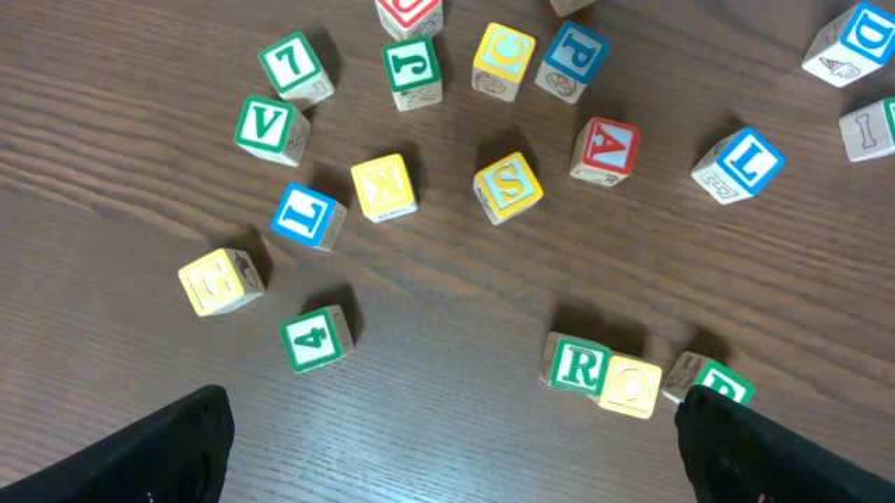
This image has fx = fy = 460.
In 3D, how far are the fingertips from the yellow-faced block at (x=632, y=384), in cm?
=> 18.9 cm
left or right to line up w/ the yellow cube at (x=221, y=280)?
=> left
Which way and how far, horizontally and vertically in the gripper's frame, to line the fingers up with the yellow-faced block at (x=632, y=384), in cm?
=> 10.1 cm to the right, 10.4 cm down
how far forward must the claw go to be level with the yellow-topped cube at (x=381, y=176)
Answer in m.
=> 0.180 m
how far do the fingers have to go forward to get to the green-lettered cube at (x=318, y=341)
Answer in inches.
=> 5.3 in
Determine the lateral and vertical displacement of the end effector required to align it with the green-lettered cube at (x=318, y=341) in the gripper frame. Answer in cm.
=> 7.4 cm to the left, 8.5 cm down
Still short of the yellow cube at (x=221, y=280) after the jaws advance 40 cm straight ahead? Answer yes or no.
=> no
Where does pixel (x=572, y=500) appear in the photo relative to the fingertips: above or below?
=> below
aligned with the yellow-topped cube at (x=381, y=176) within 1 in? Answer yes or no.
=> no
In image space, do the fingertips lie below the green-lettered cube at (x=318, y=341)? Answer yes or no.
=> yes
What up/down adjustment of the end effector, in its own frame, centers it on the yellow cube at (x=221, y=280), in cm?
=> 5.5 cm down
